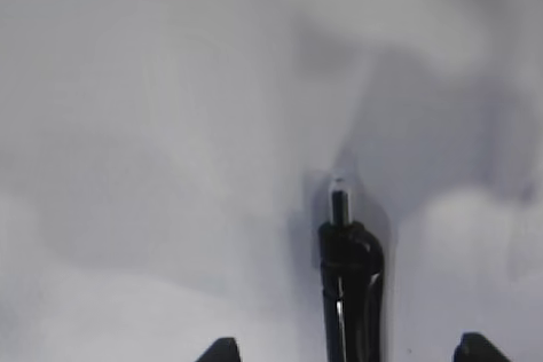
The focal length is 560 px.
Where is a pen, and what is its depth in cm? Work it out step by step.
Position in the image: (354, 360)
Opposite edges: (326, 356), (381, 353)
Span in the image = √((381 − 326)² + (356 − 353)²) = 55 px
Actual span ≈ 1.5 cm
Depth = focal length × actual span ÷ span in the image = 560 × 1.5 ÷ 55 = 15.3 cm
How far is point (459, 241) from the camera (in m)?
0.142
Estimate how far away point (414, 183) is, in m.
0.138
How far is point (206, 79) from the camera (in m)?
0.132
